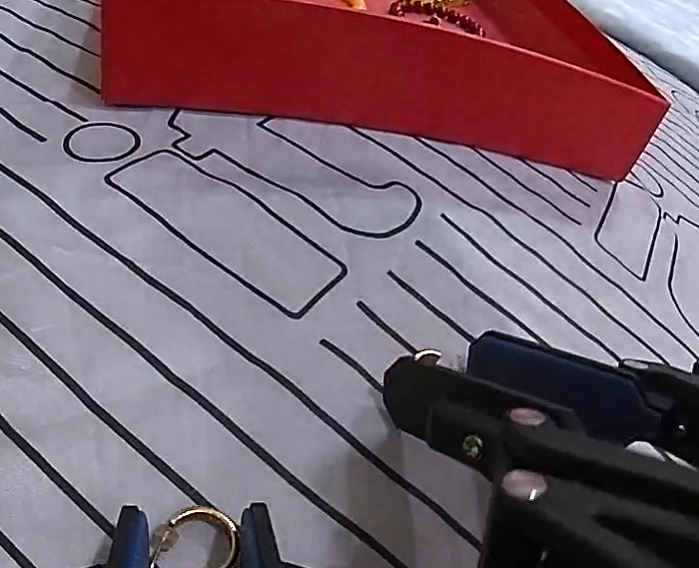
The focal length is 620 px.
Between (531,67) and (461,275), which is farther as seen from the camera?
(531,67)

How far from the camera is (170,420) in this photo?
5.33 inches

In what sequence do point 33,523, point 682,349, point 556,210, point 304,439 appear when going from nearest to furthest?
1. point 33,523
2. point 304,439
3. point 682,349
4. point 556,210

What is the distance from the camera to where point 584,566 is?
0.072 m

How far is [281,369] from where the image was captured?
154 mm

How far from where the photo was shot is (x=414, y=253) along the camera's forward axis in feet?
0.650

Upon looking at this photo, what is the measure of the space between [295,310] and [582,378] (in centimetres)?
7.9

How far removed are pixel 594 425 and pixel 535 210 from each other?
0.116 meters

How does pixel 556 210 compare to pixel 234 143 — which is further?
pixel 556 210

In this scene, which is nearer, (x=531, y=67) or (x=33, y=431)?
(x=33, y=431)

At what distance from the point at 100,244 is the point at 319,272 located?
0.063 meters

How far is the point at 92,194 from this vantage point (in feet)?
0.567

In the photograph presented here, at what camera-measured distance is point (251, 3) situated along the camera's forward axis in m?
0.186

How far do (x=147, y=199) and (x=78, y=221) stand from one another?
0.022 metres

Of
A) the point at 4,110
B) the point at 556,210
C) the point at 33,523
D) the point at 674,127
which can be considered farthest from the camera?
the point at 674,127

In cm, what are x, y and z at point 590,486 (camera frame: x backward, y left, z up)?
(-9.2, -4.1, -3.1)

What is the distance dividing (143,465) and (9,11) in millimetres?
234

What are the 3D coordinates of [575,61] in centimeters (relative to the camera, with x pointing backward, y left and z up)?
(-31.1, -13.1, 12.3)

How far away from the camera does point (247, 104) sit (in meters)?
0.219

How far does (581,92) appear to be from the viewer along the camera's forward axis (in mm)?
236

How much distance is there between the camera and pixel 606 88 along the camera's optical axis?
0.236 metres

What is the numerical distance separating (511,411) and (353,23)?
144 mm

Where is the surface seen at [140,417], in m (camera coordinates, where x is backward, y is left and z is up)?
(-0.133, 0.048, -0.031)
